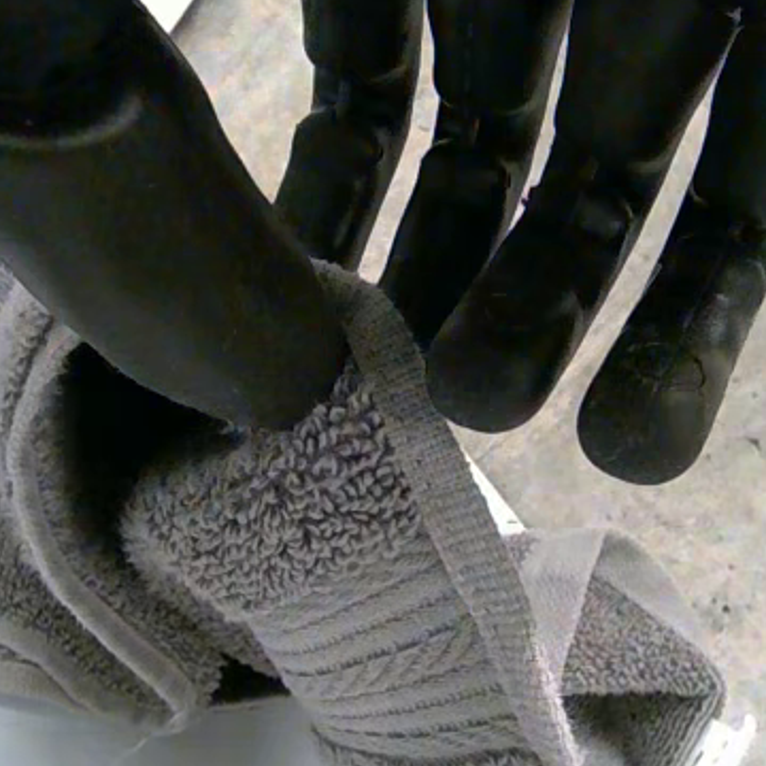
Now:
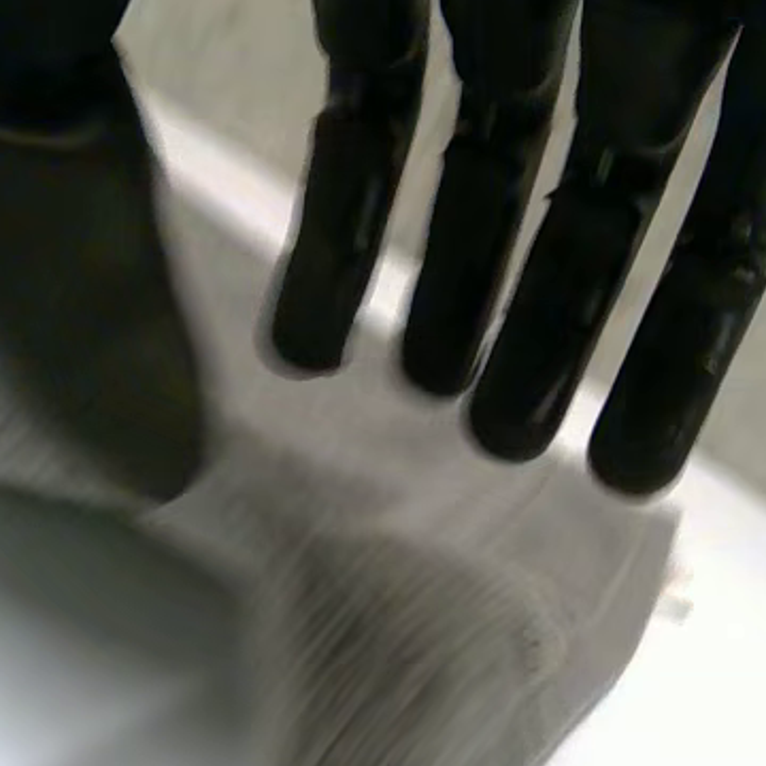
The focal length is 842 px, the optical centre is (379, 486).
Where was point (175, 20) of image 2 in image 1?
hidden
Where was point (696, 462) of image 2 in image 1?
out of view
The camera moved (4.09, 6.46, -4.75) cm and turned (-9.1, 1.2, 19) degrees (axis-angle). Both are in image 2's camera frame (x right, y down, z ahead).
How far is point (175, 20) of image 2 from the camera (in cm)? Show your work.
In image 1: hidden, so can't triangulate
Depth by eye ~ 74.9 cm
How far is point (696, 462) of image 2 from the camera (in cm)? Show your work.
In image 1: out of view, so can't triangulate
Depth by eye ~ 62.9 cm
